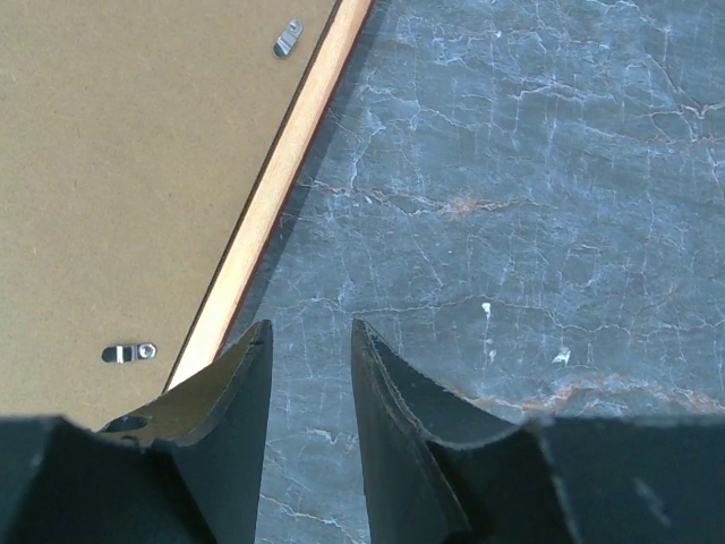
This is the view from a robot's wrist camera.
### What's the range from the camera to the spot at pixel (113, 275), in inches?
9.5 in

### Depth reading at the spot at pixel (17, 408), in inches?
9.1 in

### Please tell me the depth of the spot at pixel (161, 290) as seen from the camera. I need it in inches.
9.6 in

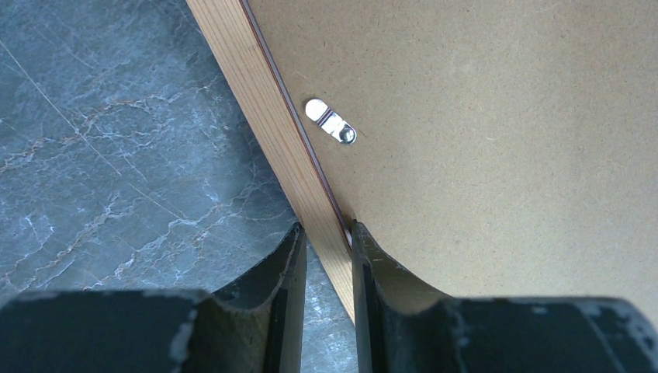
### What's the range from the camera to the spot at pixel (506, 166), in inches?
6.2 in

### Depth reading at the spot at pixel (590, 218), in inches?
6.9 in

### Please tell me the depth of the spot at pixel (113, 259) as seen from the camera. I need it in inches.
5.9 in

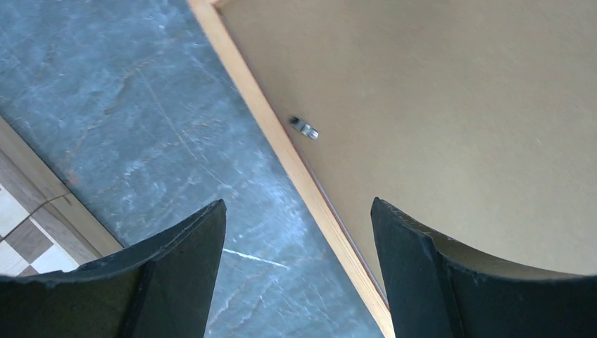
### What's the range from the camera to the spot at pixel (100, 248), in inches?
9.9 in

### Depth reading at the spot at pixel (71, 207), in inches?
9.9 in

### Please tell me the depth of the spot at pixel (548, 20) as seen from the camera. I need it in inches.
8.2 in

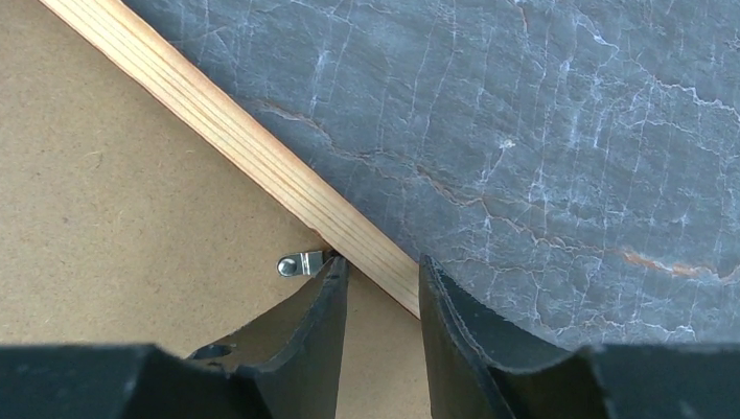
### What's the range from the camera to the spot at pixel (644, 318), in inches?
8.4 in

### Depth reading at the spot at pixel (145, 263), in inches?
5.6 in

### Please tell me the depth of the spot at pixel (282, 157) as seen from the camera. I need it in inches.
5.6 in

